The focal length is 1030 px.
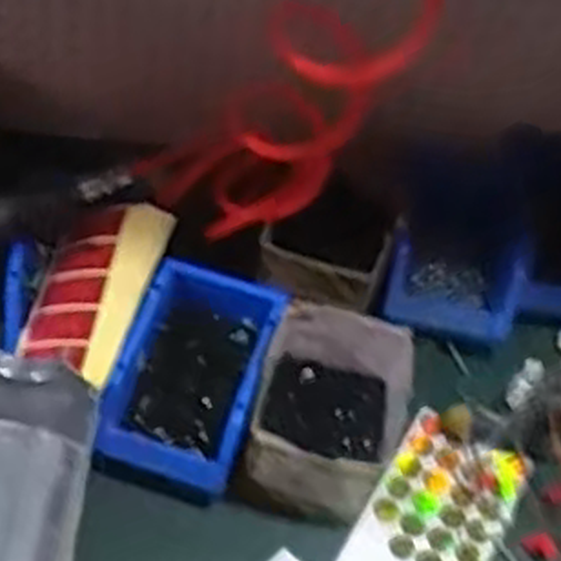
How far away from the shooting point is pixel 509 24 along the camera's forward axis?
969 millimetres

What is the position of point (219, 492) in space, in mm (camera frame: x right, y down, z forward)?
(-50, 175, 831)

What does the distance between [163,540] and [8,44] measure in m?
0.50

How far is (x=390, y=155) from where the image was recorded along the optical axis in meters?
1.06

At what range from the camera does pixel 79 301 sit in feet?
2.84

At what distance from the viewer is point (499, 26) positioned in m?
0.97

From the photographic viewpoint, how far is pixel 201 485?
2.713 feet

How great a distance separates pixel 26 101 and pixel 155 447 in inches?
15.56

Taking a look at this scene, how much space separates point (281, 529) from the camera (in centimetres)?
82.6

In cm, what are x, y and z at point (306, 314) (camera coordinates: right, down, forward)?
(2.1, 2.9, 86.7)

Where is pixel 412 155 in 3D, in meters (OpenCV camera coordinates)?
(0.131, -0.124, 1.066)

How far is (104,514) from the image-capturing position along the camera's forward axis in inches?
31.92

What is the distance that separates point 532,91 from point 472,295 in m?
0.21

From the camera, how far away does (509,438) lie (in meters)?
0.90

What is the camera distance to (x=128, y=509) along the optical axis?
2.687 ft
